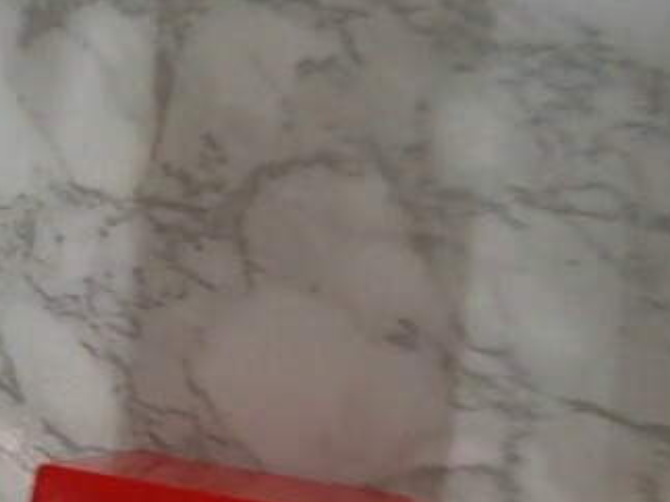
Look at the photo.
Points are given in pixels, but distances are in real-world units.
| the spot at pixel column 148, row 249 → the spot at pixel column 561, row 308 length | 5.6 centimeters |
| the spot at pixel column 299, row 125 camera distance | 11.6 centimeters |
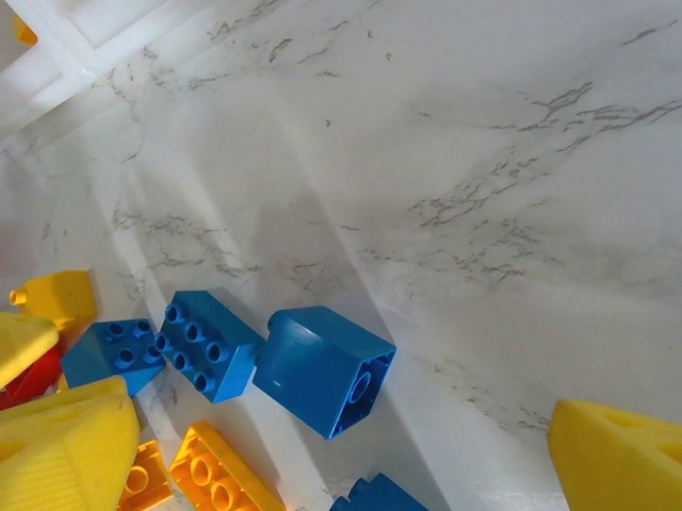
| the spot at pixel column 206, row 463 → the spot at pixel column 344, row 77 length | 18.8 centimeters |
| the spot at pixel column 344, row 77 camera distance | 18.2 centimeters |
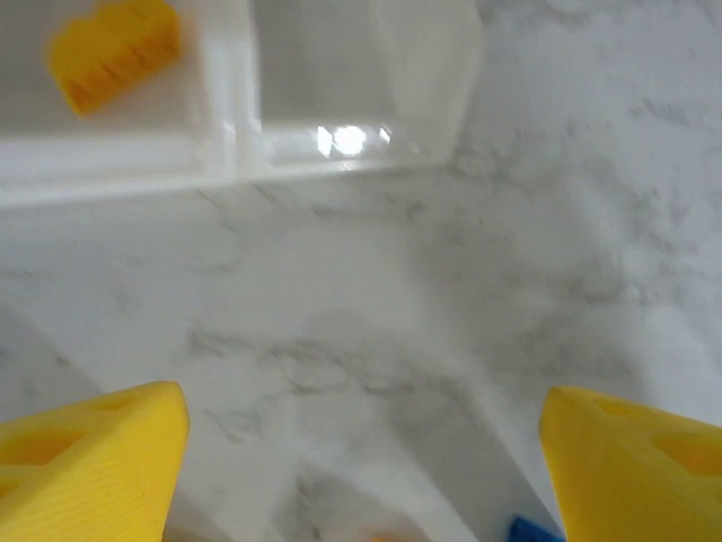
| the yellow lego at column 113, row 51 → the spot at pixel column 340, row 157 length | 11.2 centimeters |
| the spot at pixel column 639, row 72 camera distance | 36.4 centimeters |
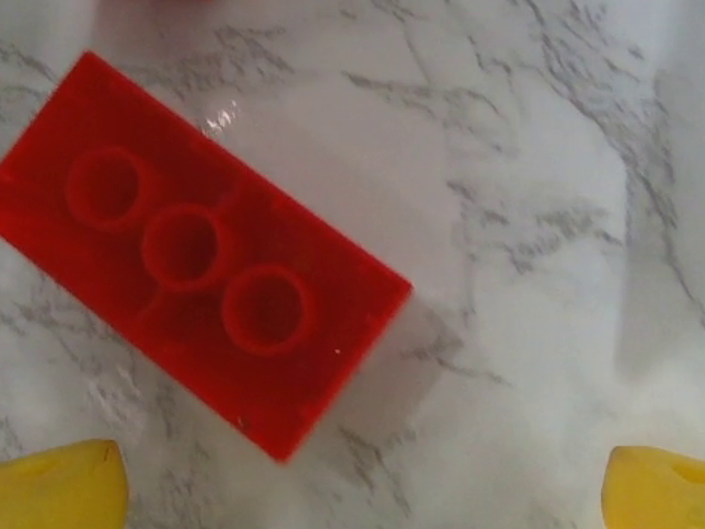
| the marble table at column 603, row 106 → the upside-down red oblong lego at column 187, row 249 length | 7.7 centimeters |
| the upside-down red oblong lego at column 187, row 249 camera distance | 9.3 centimeters |
